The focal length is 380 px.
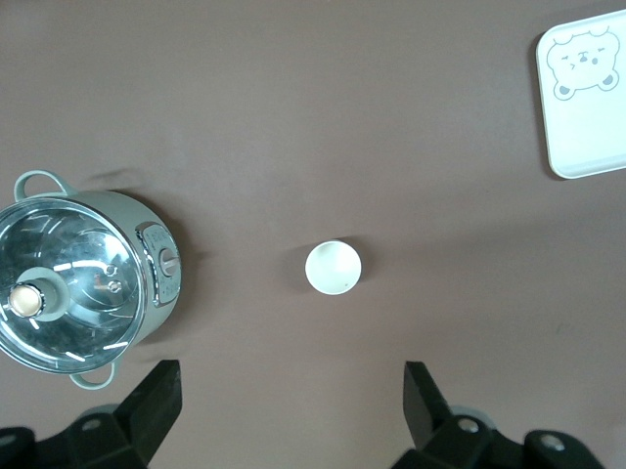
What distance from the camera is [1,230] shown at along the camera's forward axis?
483 mm

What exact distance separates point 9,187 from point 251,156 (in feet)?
1.332

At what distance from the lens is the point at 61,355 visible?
526 millimetres

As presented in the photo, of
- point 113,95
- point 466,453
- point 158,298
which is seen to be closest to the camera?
point 466,453

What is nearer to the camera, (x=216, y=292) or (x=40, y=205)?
(x=40, y=205)

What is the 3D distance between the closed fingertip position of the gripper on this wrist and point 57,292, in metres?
0.436

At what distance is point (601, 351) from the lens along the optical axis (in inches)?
24.26

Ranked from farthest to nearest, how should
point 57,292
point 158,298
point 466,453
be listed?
point 158,298, point 57,292, point 466,453

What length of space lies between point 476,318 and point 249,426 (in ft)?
1.415

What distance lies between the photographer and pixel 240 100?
58.2 cm

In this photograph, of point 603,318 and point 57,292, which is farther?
point 603,318

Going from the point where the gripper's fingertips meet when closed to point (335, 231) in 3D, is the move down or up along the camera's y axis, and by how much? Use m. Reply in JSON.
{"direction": "up", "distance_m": 0.074}

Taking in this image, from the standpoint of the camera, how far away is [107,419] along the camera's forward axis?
4.28 inches

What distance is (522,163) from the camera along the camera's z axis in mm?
579

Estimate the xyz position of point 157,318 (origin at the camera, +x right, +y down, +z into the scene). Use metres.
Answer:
(-0.233, 0.117, 0.556)

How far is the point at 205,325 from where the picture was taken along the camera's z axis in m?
0.638

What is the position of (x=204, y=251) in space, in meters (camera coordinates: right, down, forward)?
(-0.182, 0.021, 0.620)

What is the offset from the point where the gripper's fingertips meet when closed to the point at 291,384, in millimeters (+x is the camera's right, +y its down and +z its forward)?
(-31, 187, 483)

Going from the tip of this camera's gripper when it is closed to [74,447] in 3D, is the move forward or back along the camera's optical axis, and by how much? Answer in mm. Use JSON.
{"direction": "back", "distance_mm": 68}

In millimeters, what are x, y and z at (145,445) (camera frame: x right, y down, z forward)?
(-56, 67, 122)

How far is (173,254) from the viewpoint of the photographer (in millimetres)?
558

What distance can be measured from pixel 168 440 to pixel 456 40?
2.675 ft

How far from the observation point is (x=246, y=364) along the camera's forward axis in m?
0.646

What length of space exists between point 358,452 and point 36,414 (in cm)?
58.1

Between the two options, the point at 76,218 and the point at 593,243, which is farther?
the point at 593,243

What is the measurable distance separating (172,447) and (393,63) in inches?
29.39

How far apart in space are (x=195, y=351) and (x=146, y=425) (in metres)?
0.563
